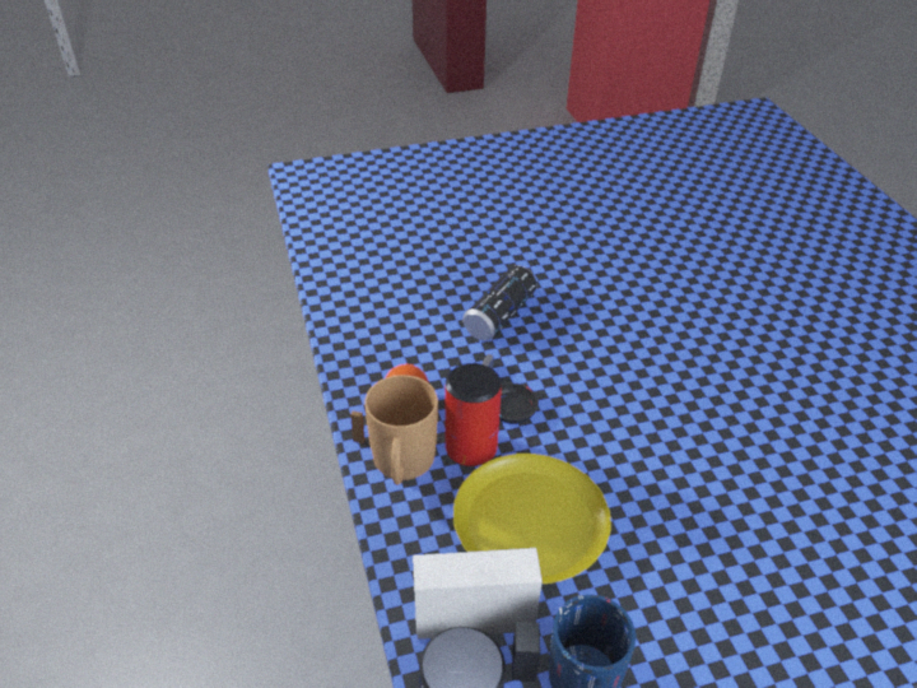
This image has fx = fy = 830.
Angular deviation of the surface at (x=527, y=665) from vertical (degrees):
0
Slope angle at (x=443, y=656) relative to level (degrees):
0
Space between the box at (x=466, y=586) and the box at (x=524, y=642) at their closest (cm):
2.0
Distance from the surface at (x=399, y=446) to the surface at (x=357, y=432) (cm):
11.8
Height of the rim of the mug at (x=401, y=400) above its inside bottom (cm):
9.7
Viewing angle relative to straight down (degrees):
48
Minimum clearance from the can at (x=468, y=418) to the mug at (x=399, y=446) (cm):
1.0
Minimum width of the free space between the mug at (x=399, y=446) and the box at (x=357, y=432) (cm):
1.4
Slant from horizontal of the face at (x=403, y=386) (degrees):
90
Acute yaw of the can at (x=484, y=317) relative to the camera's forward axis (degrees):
32
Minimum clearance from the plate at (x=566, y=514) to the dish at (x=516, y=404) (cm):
6.1
